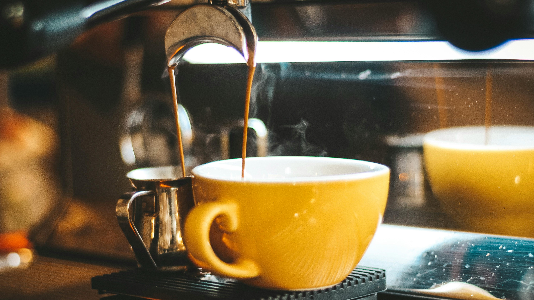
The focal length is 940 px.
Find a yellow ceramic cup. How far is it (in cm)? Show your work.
Pixel: (286, 218)
Edge pixels: (185, 230), (383, 209)
Size in pixels = √((383 − 185)² + (230 − 209)²) = 199 px
Actual size ≈ 9.3 cm
Depth = focal length × actual size / size in pixels = 940 × 9.3 / 199 = 43.9 cm
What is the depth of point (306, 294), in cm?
44.5
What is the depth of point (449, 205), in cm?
50.7
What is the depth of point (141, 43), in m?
0.613
